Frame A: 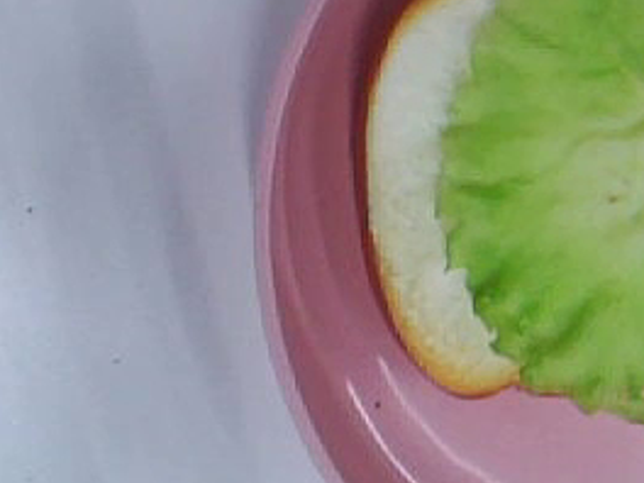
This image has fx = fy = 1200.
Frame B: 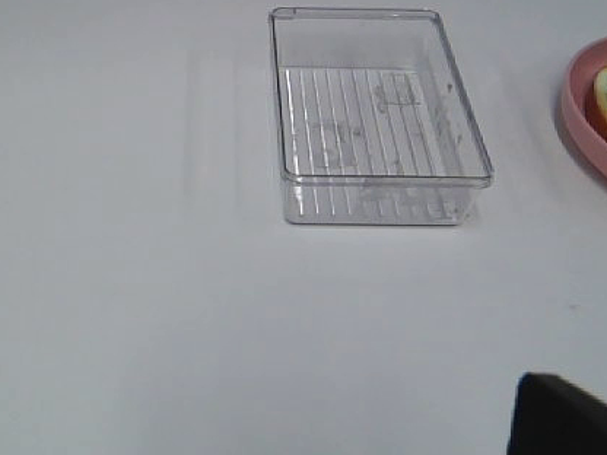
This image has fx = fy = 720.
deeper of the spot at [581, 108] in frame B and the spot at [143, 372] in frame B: The spot at [581, 108] in frame B
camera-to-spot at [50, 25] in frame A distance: 10.9 inches
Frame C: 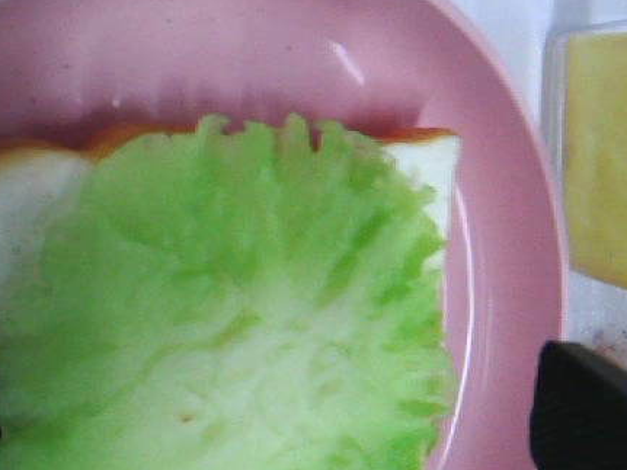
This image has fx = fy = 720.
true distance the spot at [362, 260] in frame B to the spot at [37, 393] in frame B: 8.5 inches
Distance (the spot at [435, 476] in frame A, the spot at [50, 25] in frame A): 5.5 inches
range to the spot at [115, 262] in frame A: 11.3 inches
